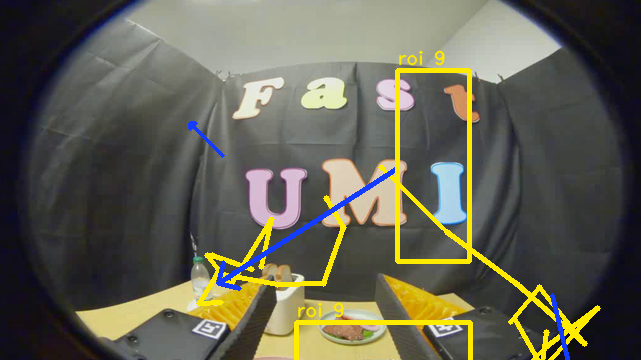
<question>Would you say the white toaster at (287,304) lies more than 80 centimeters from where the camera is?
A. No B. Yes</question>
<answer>A.</answer>
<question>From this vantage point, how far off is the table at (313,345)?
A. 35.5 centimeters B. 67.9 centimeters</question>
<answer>A.</answer>
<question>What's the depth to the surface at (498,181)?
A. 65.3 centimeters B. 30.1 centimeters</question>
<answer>A.</answer>
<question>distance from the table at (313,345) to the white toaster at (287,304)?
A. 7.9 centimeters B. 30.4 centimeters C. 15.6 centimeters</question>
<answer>C.</answer>
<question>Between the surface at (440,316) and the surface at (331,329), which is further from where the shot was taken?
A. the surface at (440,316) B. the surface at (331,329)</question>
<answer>B.</answer>
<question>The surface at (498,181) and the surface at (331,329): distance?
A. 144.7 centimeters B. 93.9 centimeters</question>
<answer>B.</answer>
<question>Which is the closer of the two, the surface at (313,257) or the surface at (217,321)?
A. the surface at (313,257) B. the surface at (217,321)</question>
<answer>B.</answer>
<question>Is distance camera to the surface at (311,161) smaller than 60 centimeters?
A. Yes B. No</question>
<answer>B.</answer>
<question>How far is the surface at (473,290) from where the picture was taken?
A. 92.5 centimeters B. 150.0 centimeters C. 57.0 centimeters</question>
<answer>C.</answer>
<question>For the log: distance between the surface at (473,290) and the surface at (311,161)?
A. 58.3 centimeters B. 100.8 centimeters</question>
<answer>B.</answer>
